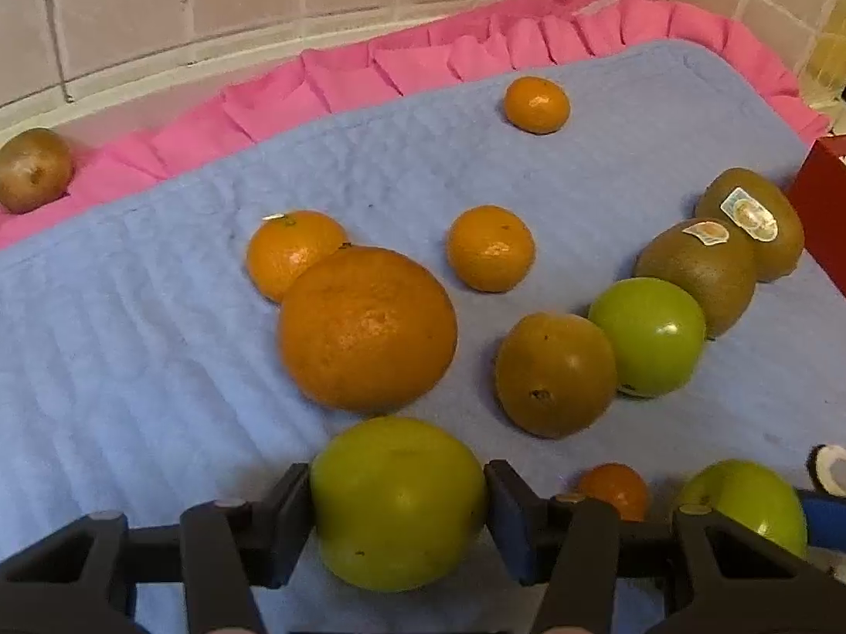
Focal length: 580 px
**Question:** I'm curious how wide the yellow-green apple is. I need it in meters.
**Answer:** 0.041 m, roughly.

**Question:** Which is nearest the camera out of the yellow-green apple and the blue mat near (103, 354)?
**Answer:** The closer one is the yellow-green apple.

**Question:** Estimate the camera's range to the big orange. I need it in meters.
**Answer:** 0.169 m, roughly.

